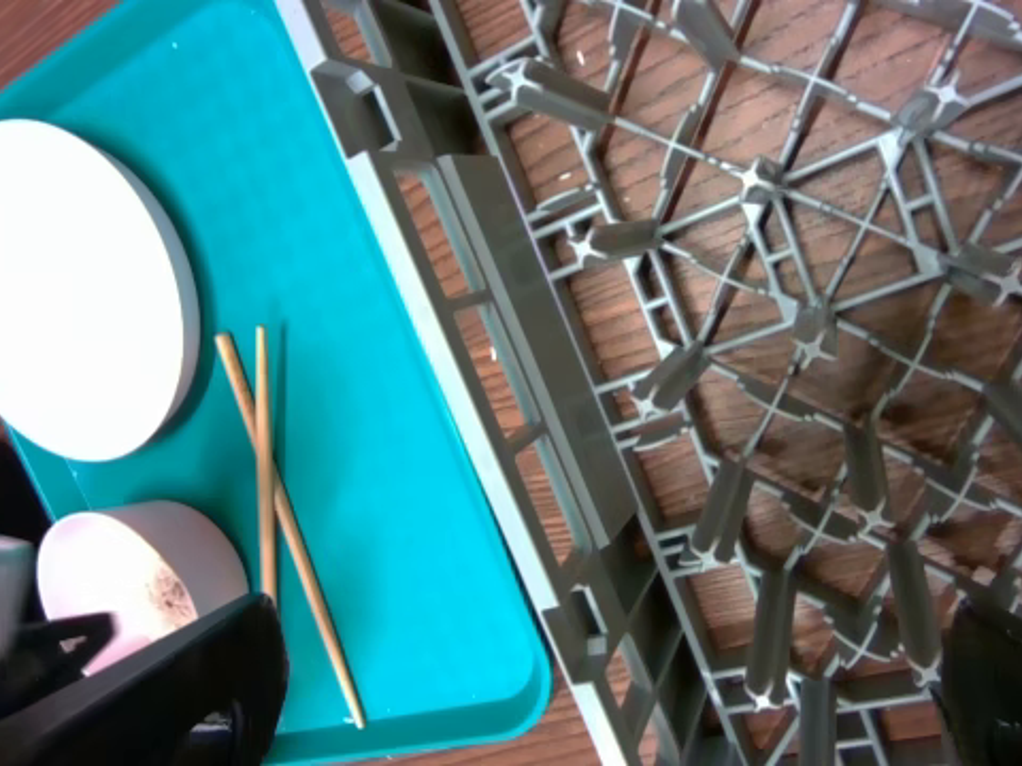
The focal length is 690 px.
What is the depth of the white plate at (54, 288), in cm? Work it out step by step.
Real span ≈ 18.5 cm
Edges: (68, 132), (68, 458)
Span in pixels = 458 − 132 = 326 px
Depth = focal length × real span / span in pixels = 690 × 18.5 / 326 = 39.2 cm
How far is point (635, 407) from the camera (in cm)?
30.7
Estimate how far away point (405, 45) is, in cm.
26.8
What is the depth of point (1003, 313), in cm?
25.7
